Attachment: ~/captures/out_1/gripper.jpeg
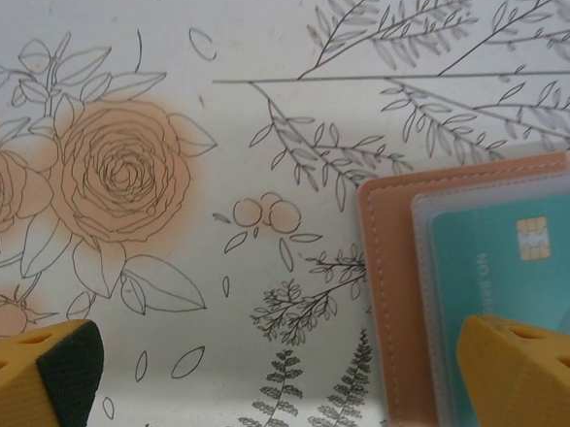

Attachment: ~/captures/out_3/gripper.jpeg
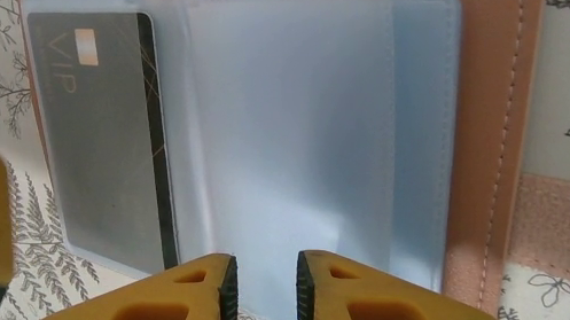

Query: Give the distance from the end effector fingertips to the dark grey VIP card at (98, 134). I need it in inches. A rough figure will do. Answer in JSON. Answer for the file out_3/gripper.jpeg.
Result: {"answer_in": 3}
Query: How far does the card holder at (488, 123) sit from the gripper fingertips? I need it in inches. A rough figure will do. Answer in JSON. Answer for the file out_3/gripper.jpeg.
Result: {"answer_in": 2}
